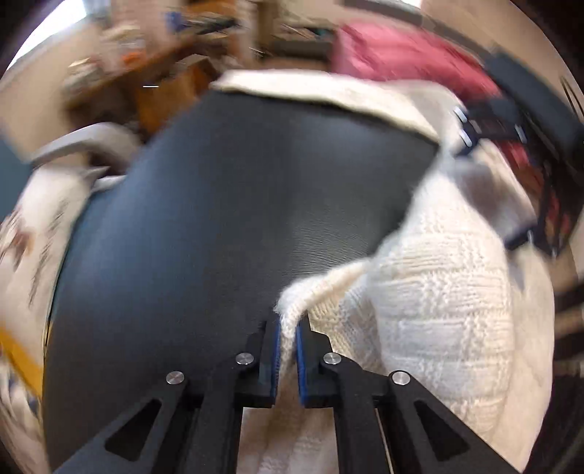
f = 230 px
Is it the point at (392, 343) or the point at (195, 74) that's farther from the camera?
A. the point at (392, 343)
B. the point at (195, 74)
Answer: B
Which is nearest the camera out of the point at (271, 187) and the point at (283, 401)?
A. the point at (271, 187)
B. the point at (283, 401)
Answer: B
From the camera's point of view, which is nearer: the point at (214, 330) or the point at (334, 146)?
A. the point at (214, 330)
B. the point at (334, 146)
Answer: A
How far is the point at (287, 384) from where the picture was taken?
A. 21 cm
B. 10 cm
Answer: B
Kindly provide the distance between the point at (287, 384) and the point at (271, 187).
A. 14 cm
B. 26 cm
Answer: A
